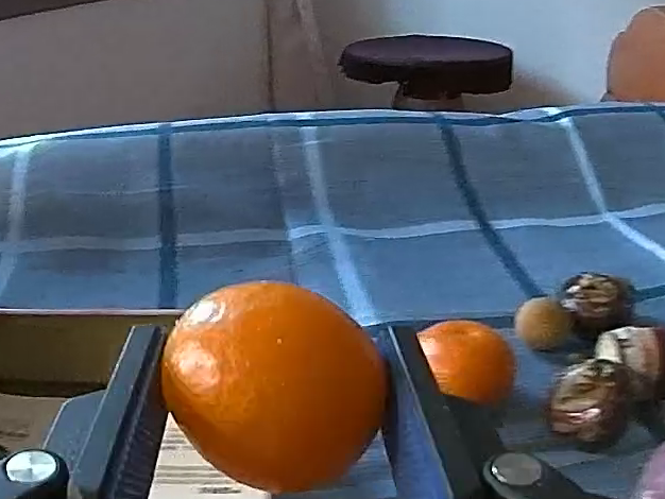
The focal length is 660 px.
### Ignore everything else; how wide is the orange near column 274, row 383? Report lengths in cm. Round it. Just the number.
4

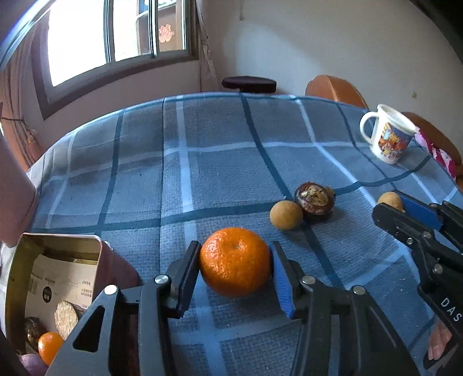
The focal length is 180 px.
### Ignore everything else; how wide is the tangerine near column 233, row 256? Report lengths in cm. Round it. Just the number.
4

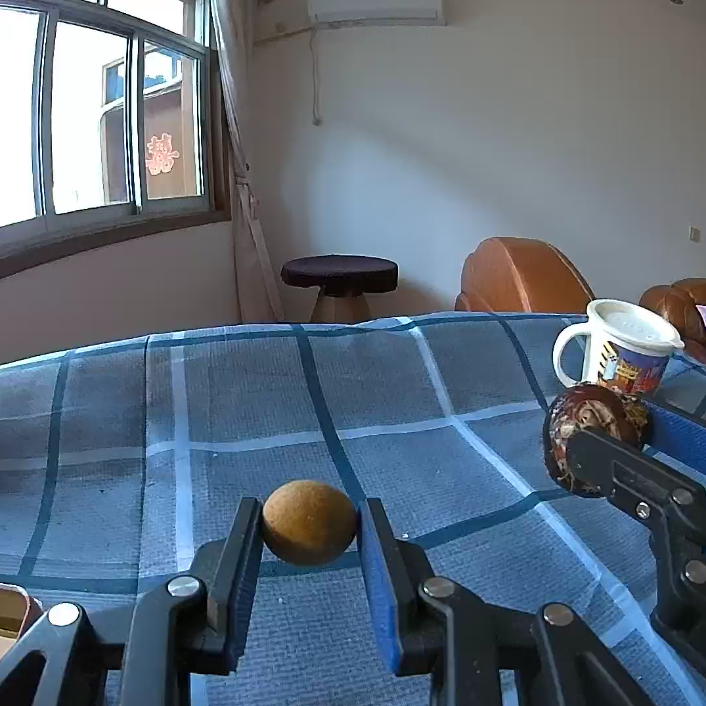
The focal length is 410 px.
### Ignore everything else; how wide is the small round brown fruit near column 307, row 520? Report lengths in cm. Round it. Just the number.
3

